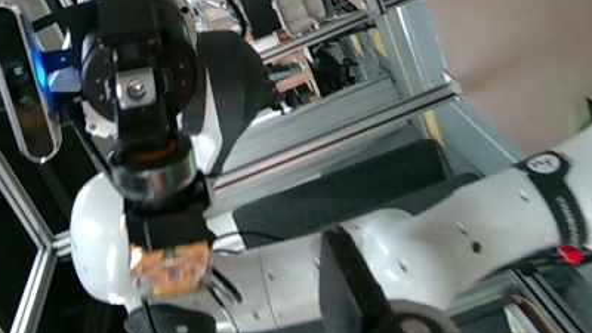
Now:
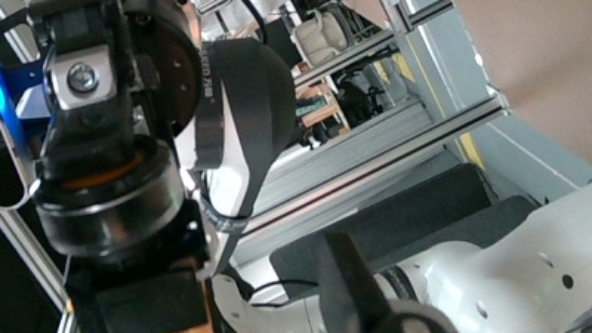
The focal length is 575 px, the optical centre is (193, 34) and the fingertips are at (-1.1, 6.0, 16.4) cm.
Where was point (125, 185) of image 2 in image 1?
[165, 161]
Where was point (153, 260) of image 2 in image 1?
[177, 204]
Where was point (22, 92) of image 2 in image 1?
[54, 71]
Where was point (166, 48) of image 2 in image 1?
[176, 54]
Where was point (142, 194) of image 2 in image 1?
[175, 167]
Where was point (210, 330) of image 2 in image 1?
[206, 244]
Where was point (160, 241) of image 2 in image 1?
[182, 194]
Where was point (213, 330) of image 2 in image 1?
[208, 245]
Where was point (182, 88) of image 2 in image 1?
[183, 82]
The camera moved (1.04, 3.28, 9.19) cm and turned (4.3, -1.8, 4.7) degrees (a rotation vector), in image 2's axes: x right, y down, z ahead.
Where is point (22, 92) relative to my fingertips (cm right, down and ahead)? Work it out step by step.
In image 1: (54, 71)
Lens distortion: small
Corrected for the turn = (54, 71) rotated by (-4.3, 1.8, -4.7) degrees = (77, 125)
Shift in x = 77 - 22 = 55 px
Pixels from centre = 77 - 193 = -116 px
Depth = (focal length · move right - pixels from centre · move ahead) / shift = (575 · 1.04 - (-116) · 9.19) / 55 = (598 - (-1066.04)) / 55 = 1664.04 / 55 = 30.3 cm
Right of the camera = (x - centre x) · depth / focal length = (22 - 193) · 30.3 / 575 = -9.0 cm
Down from the camera = (y - centre y) · depth / focal length = (92 - 34) · 30.3 / 575 = 3.1 cm
Offset = (right, down, depth) - fingertips = (-9.0, 3.1, 30.3) - (-1.1, 6.0, 16.4) = (-7.9, -2.9, 13.9) cm
Between the fingers? no
